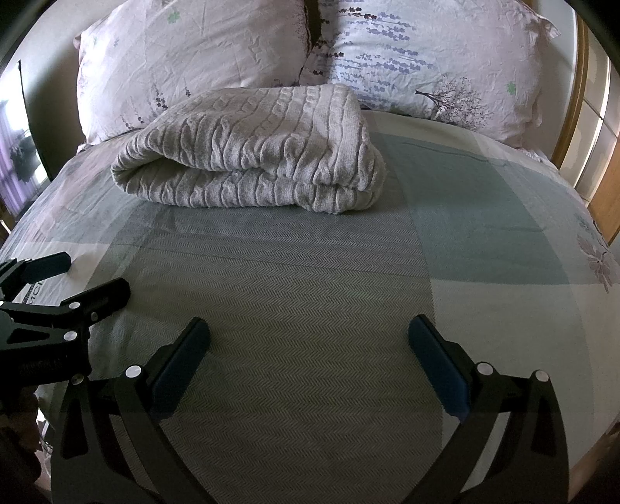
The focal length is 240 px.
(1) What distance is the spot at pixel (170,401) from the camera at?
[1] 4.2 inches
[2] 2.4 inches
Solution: [2] 2.4 inches
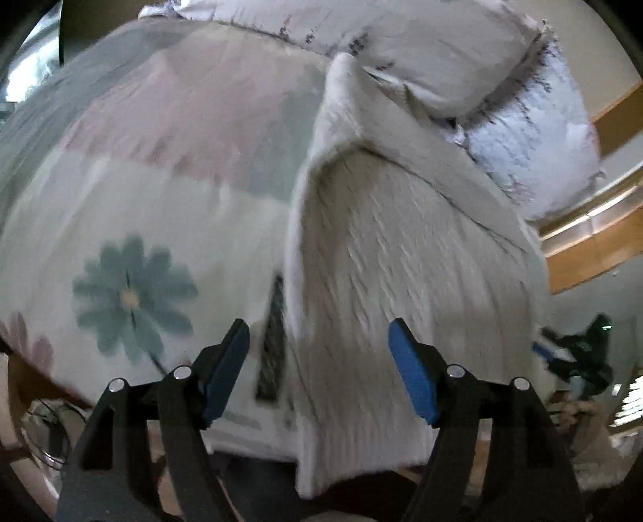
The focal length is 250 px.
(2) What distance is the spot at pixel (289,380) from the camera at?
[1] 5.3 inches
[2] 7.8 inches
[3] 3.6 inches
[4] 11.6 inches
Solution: [1] 5.3 inches
